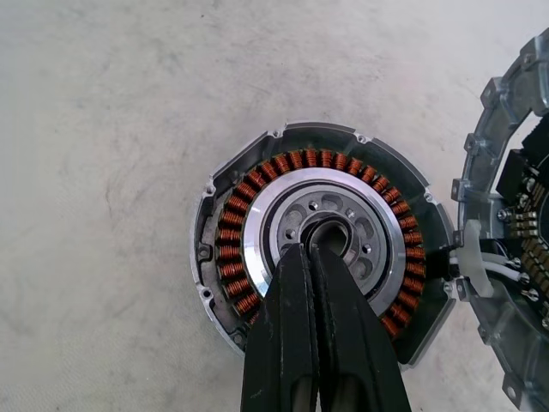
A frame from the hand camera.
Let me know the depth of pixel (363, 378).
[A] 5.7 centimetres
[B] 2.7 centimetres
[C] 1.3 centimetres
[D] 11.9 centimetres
[A] 5.7 centimetres
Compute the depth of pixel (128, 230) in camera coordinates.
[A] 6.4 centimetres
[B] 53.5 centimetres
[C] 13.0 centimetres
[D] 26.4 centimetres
[C] 13.0 centimetres
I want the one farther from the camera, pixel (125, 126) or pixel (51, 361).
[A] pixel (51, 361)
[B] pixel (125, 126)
[B] pixel (125, 126)
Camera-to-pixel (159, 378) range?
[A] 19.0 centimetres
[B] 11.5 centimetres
[B] 11.5 centimetres
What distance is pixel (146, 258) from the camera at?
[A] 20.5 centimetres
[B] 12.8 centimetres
[B] 12.8 centimetres
